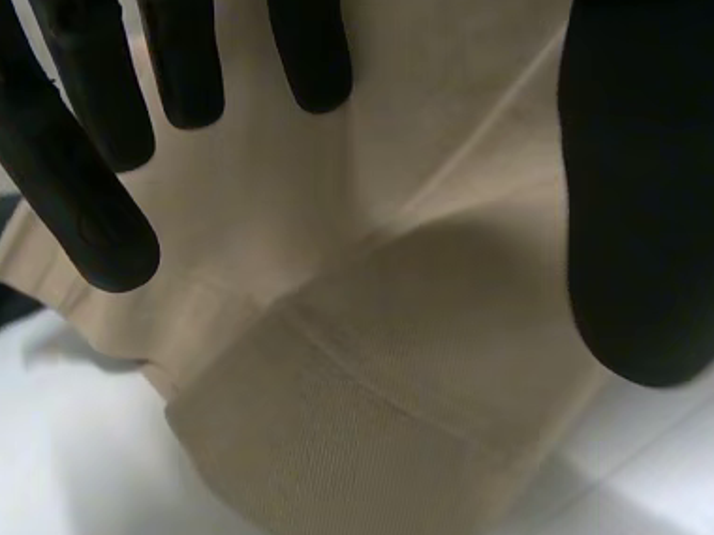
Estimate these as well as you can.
Q1. Quick check: how far is the surface at x=57, y=143 from the surface at x=211, y=528?
A1. Approx. 10.2 centimetres

Q2. Give the depth of the surface at x=21, y=372 relative to the camera.
A2. Approx. 27.4 centimetres

Q3. The surface at x=91, y=509 — depth?
A3. Approx. 19.0 centimetres

Q4. What distance separates the surface at x=211, y=528 from the camera?
A4. Approx. 17.1 centimetres

Q5. Which object, the surface at x=57, y=143 or the surface at x=109, y=519, has more distance to the camera?
A5. The surface at x=109, y=519

Q6. Of the two, the surface at x=59, y=141 and the surface at x=104, y=489, which one is farther back?
A6. The surface at x=104, y=489

Q7. Taking depth into account, what's the distance between the surface at x=91, y=509 and the surface at x=109, y=519?
A7. Approx. 0.9 centimetres

Q8. What's the length of the vector from the surface at x=21, y=372 to the surface at x=104, y=489?
A8. Approx. 10.0 centimetres

